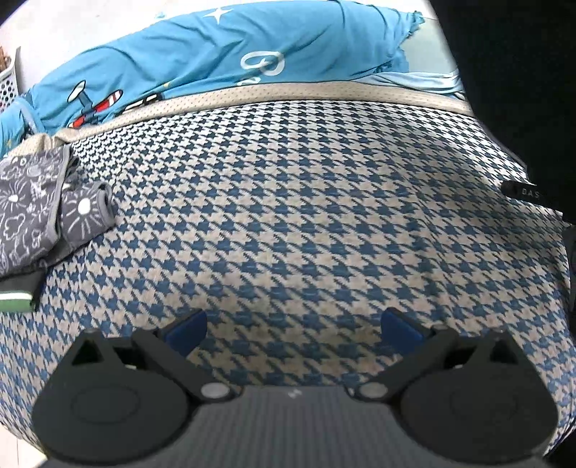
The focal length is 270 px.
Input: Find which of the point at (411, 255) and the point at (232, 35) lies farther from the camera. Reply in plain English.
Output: It would be the point at (232, 35).
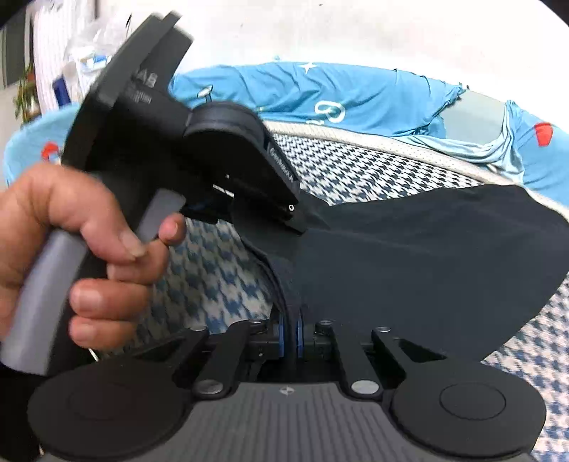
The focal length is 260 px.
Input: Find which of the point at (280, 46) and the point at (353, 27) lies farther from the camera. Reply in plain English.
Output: It would be the point at (280, 46).
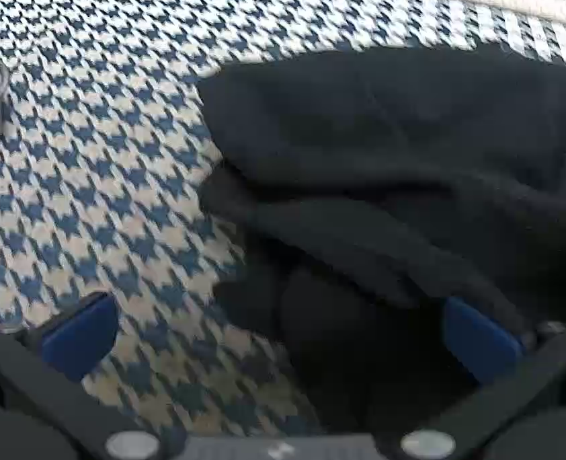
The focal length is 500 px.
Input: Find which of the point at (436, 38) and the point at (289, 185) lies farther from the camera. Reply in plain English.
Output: It would be the point at (436, 38).
